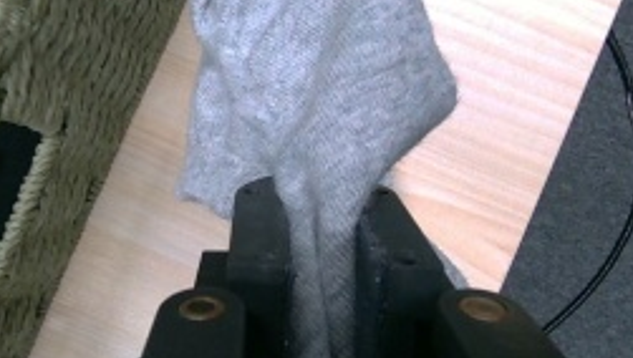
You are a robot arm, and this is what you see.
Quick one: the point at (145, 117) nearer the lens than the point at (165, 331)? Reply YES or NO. NO.
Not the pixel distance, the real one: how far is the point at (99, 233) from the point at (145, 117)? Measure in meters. About 0.06 meters.
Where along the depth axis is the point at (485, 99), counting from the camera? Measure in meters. About 0.25 meters.
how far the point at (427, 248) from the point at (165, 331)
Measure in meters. About 0.04 meters.
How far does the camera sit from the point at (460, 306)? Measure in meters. About 0.08 meters.
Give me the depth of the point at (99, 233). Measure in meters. About 0.24 meters.
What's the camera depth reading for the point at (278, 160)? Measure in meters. About 0.11 meters.
